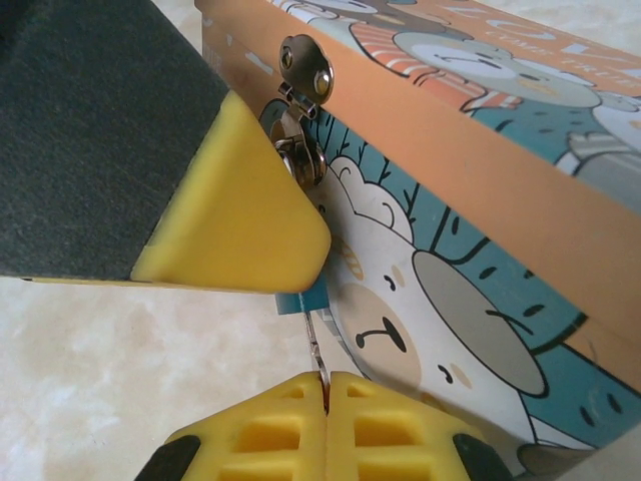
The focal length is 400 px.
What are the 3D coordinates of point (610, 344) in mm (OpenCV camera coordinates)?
(41, 14, 55)

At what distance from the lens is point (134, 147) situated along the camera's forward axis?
6.0cm

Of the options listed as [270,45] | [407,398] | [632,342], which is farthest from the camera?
[270,45]

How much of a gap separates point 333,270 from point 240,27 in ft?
0.259

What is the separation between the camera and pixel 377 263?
0.295 ft

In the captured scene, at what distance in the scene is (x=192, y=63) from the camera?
0.209 ft

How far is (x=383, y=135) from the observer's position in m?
0.078

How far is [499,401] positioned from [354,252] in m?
0.044

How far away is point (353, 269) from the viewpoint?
0.322 ft

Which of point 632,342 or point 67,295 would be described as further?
point 67,295

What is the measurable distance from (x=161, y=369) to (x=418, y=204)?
152 mm

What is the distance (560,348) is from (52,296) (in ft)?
0.808

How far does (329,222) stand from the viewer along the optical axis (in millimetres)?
101

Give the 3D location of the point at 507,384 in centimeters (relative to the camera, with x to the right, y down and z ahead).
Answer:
(3.3, 2.5, 6.9)

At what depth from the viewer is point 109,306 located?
20.6 cm

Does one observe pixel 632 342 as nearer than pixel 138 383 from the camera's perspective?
Yes

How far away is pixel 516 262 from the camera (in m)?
0.063

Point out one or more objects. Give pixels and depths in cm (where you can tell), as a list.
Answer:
- key (317, 353)
- padlock (302, 299): 9.2 cm
